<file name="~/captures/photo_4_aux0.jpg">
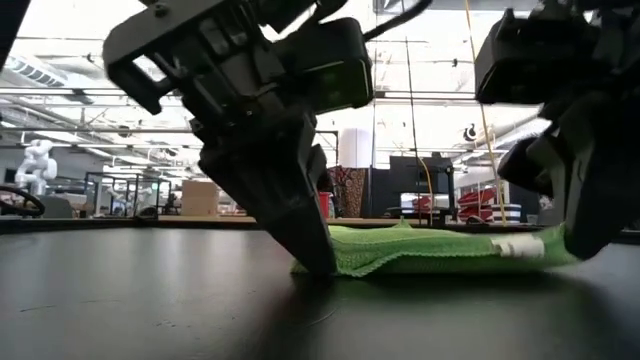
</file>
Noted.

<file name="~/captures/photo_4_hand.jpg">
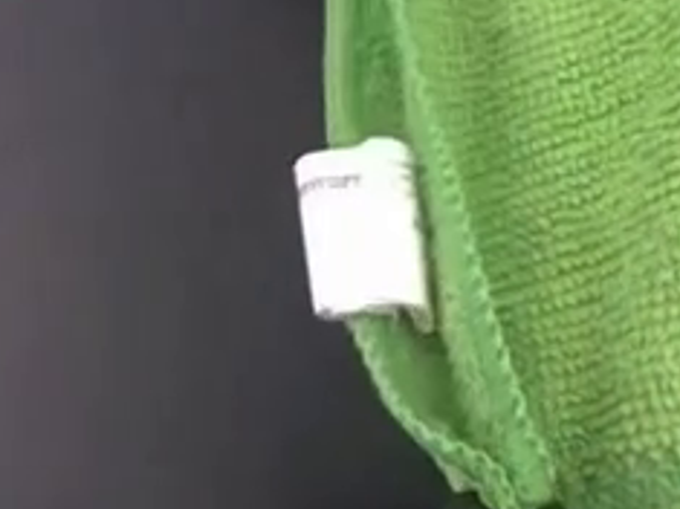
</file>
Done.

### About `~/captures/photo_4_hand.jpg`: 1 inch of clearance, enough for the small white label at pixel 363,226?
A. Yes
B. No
A.

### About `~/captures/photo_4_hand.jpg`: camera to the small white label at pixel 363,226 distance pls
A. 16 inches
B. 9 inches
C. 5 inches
C.

